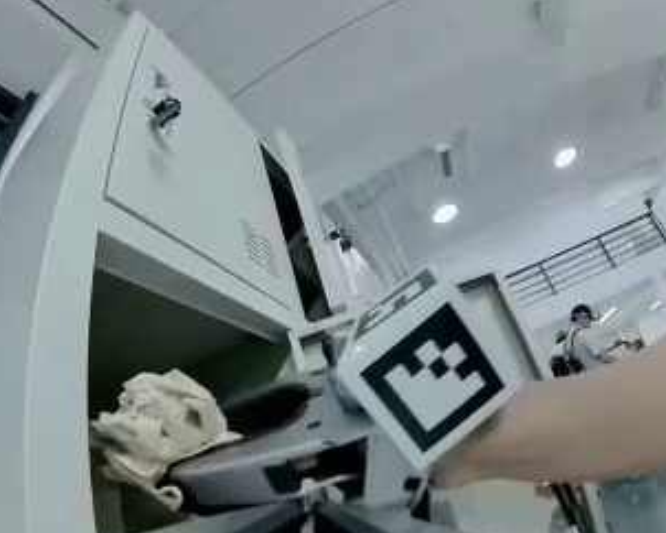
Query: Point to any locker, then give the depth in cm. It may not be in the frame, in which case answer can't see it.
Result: [51, 333], 13 centimeters
